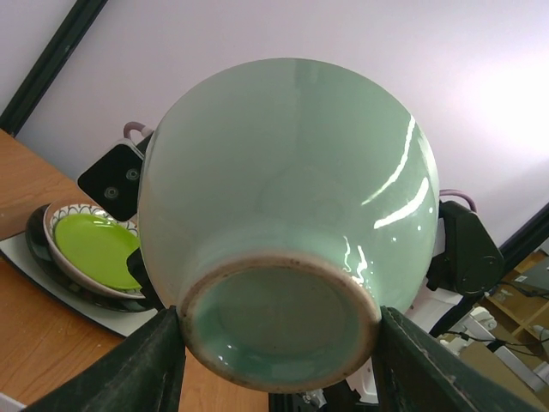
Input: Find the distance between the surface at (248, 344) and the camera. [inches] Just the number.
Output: 3.8
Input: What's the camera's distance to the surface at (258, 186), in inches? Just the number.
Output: 3.5
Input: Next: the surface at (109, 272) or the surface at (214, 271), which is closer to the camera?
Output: surface at (214, 271)
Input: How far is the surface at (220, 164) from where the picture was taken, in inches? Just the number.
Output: 3.7
